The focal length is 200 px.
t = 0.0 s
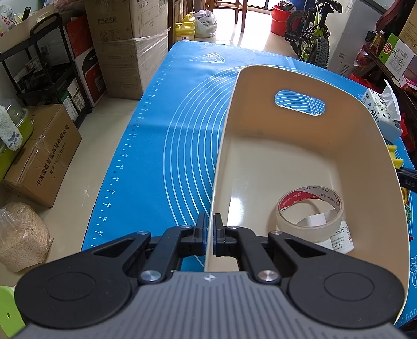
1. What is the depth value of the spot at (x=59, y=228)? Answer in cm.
61.3 cm
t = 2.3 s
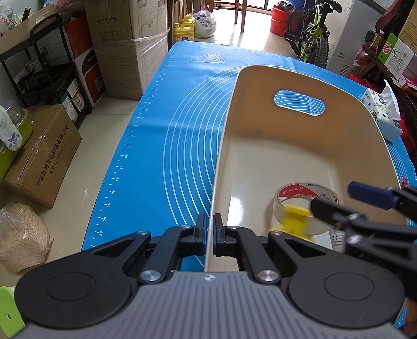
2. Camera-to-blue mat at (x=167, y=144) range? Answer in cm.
29.4 cm
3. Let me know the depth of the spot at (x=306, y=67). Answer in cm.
46.5 cm
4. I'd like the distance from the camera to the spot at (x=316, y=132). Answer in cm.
28.4 cm
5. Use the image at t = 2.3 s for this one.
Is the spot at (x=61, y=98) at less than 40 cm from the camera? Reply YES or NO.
NO
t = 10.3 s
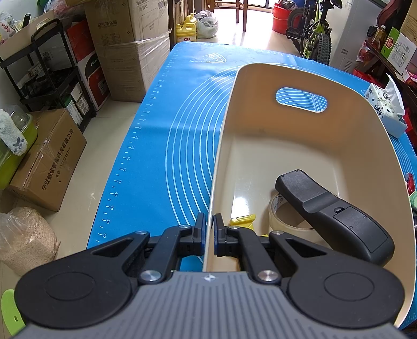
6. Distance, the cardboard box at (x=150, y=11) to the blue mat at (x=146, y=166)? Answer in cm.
84.4 cm
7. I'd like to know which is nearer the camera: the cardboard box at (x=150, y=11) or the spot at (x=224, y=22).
The cardboard box at (x=150, y=11)
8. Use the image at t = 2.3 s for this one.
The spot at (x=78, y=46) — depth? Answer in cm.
64.7 cm
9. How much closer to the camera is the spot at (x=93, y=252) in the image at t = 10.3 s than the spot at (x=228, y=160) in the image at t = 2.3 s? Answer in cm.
21.2 cm
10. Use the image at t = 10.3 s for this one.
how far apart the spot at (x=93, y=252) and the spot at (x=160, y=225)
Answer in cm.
16.9 cm
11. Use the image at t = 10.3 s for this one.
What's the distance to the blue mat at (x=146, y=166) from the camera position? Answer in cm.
27.6 cm
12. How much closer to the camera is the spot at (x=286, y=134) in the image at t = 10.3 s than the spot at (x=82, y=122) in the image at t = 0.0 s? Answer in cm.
59.0 cm
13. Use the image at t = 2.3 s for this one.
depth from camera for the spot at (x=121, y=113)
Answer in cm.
94.0 cm
